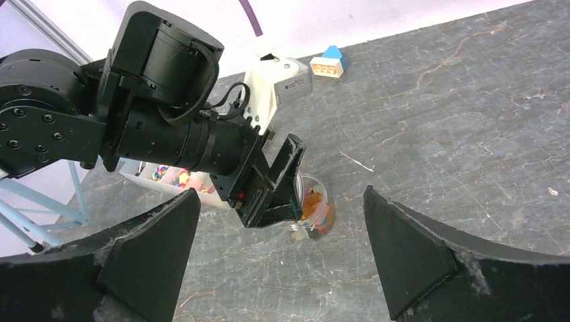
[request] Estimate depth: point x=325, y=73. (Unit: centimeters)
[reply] The camera is 59.8 cm from point x=325, y=73.
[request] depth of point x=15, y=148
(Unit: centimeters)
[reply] Its depth is about 18.1 cm.
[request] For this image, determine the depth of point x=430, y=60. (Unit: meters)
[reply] I'd estimate 0.509 m.
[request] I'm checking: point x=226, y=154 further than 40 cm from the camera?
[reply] no
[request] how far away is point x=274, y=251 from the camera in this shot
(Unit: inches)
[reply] Close to 16.4 in.
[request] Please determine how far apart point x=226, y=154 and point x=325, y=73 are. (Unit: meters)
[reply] Looks like 0.400 m.
